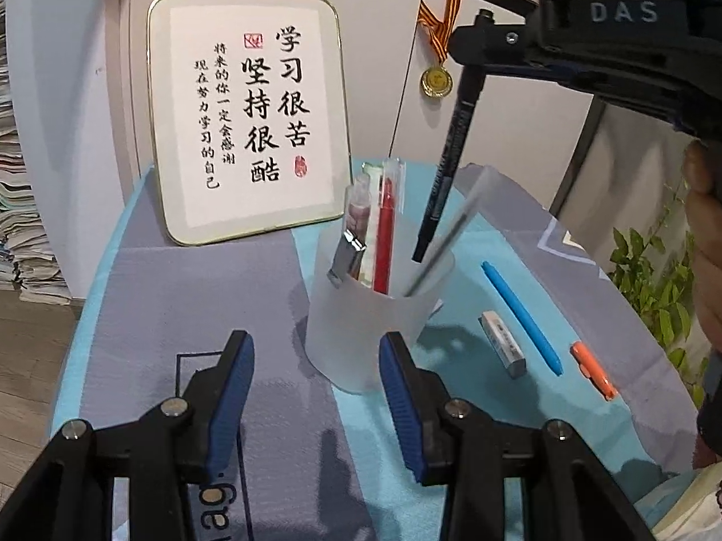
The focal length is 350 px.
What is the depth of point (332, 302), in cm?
17.8
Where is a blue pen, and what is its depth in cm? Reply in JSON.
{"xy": [534, 331], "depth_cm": 26.5}
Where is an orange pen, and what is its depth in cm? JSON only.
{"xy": [591, 368], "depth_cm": 23.1}
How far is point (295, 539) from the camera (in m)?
0.135
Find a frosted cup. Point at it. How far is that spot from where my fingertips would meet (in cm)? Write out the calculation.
Where the fingertips would meet: pixel (320, 343), depth ≈ 13.1 cm
Frosted cup: pixel (349, 318), depth ≈ 17.5 cm
Ahead = object depth - fingertip depth = 17.5 - 13.1 = 4.4 cm
Right of the fingertips ≈ 1.4 cm
Down from the fingertips ≈ -0.1 cm
Distance = sqrt(ahead^2 + right^2 + down^2) = sqrt(4.4^2 + 1.4^2 + (-0.1)^2) = 4.6 cm
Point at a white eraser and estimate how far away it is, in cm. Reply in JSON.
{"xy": [498, 334], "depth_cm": 25.3}
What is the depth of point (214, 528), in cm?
13.2
